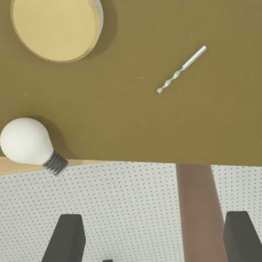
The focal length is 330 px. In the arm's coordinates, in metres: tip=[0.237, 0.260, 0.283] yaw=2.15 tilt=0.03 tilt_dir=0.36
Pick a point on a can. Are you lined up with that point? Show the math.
Can: pixel (58, 27)
Spot straight below the gripper: (153, 40)
Offset right in the image ≈ -0.091 m
Offset up in the image ≈ 0.025 m
Image right, in the arm's axes = (cos(yaw), sin(yaw)) = (cos(2.15), sin(2.15)) = (-0.547, 0.837)
Image up, in the arm's axes = (-sin(yaw), cos(yaw)) = (-0.837, -0.547)
Move = offset right · image right + offset up · image up = -0.091 · (-0.547, 0.837) + 0.025 · (-0.837, -0.547) = (0.029, -0.090) m
New position = tip + move = (0.237, 0.260) + (0.029, -0.090) = (0.266, 0.170) m
Length of the move = √(0.029² + (-0.090)²) = 0.095 m
Lined up (within 0.02 m)? 0.095 ≥ 0.02, so no
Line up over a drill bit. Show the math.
Drill bit: pixel (184, 67)
Spot straight below the gripper: (153, 40)
Offset right in the image ≈ 0.034 m
Offset up in the image ≈ -0.030 m
Image right, in the arm's axes = (cos(yaw), sin(yaw)) = (cos(2.15), sin(2.15)) = (-0.547, 0.837)
Image up, in the arm's axes = (-sin(yaw), cos(yaw)) = (-0.837, -0.547)
Move = offset right · image right + offset up · image up = 0.034 · (-0.547, 0.837) + (-0.030) · (-0.837, -0.547) = (0.007, 0.045) m
New position = tip + move = (0.237, 0.260) + (0.007, 0.045) = (0.244, 0.305) m
Length of the move = √(0.007² + 0.045²) = 0.046 m
Lined up before the move (within 0.02 m)? 0.046 ≥ 0.02, so no
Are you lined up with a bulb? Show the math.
Bulb: pixel (31, 145)
Spot straight below the gripper: (153, 40)
Offset right in the image ≈ -0.141 m
Offset up in the image ≈ -0.105 m
Image right, in the arm's axes = (cos(yaw), sin(yaw)) = (cos(2.15), sin(2.15)) = (-0.547, 0.837)
Image up, in the arm's axes = (-sin(yaw), cos(yaw)) = (-0.837, -0.547)
Move = offset right · image right + offset up · image up = -0.141 · (-0.547, 0.837) + (-0.105) · (-0.837, -0.547) = (0.165, -0.061) m
New position = tip + move = (0.237, 0.260) + (0.165, -0.061) = (0.402, 0.199) m
Length of the move = √(0.165² + (-0.061)²) = 0.176 m
Lined up (within 0.02 m)? 0.176 ≥ 0.02, so no
